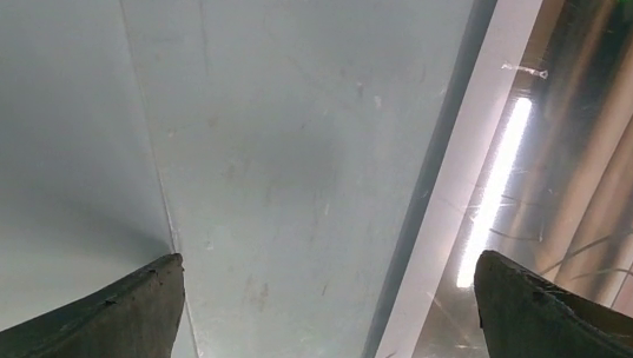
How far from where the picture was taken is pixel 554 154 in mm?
191

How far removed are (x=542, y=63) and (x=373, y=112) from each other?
65mm

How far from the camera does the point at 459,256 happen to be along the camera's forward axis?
193 mm

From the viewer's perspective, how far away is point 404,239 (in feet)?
0.591

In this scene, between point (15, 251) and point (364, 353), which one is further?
point (364, 353)

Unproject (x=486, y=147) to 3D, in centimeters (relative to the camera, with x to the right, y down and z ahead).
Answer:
(6.0, -1.1, 17.8)

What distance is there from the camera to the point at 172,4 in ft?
0.415

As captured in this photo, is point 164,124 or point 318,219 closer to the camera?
point 164,124

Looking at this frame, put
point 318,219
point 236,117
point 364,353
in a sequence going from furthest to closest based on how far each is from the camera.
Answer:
point 364,353 > point 318,219 > point 236,117

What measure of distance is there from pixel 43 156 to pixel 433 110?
11.4cm

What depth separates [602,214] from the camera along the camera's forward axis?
215 mm

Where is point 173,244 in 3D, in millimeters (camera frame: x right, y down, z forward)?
(-42, 19, 150)

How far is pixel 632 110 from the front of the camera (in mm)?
197

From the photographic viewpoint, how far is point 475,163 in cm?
17.9

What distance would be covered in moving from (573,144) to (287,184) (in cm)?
11.5

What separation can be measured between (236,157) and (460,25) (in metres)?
0.080

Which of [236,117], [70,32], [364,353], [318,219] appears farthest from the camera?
[364,353]

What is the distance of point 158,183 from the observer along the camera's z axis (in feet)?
0.464

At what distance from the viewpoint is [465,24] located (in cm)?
15.7

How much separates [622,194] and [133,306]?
0.203m

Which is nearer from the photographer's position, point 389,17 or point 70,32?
point 70,32

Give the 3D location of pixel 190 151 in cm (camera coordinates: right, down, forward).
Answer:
(-3.5, -0.8, 14.1)

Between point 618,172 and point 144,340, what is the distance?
19.4 cm
